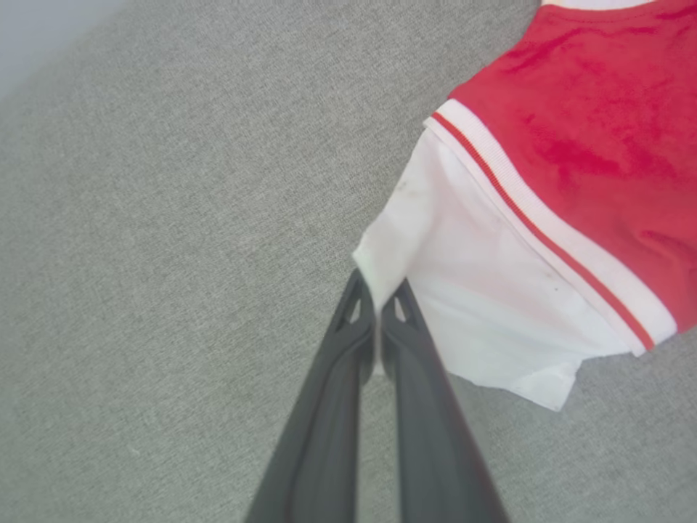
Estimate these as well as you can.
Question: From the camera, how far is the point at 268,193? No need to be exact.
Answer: 8 in

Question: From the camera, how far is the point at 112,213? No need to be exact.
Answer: 9 in

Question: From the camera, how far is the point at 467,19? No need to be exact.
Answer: 7 in

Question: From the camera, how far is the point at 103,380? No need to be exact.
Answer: 8 in

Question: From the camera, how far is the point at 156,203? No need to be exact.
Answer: 8 in

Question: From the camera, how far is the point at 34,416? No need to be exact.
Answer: 8 in

